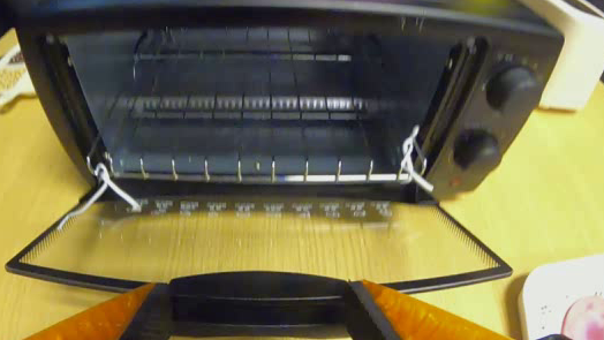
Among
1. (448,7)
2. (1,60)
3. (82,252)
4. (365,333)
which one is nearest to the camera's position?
(365,333)

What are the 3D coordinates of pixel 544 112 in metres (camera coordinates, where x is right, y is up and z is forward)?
(0.327, 0.077, 0.425)

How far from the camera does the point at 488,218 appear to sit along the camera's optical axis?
318mm

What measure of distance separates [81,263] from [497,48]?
1.120ft

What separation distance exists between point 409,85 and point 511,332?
0.812ft

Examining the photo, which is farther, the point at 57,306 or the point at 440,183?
the point at 440,183

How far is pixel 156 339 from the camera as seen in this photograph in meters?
0.116

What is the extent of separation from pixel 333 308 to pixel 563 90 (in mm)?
469

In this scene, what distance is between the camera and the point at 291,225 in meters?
0.302

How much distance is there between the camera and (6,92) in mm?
370

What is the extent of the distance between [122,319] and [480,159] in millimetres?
254

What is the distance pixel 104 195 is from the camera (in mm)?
271

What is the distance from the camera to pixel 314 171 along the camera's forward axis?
0.281 metres

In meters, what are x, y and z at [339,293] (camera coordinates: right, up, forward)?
(0.017, -0.059, 0.151)

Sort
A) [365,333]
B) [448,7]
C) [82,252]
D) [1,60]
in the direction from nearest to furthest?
[365,333] → [448,7] → [82,252] → [1,60]

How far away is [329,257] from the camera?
28.5 centimetres

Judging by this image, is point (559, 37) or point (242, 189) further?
point (242, 189)

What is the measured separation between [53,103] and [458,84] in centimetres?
26.0

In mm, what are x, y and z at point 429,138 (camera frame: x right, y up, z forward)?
(93, 24, 263)

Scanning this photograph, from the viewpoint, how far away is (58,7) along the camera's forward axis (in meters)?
0.153

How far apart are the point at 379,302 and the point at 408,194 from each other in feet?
0.614

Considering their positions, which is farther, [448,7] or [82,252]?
[82,252]

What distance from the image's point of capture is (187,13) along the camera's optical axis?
0.532 feet
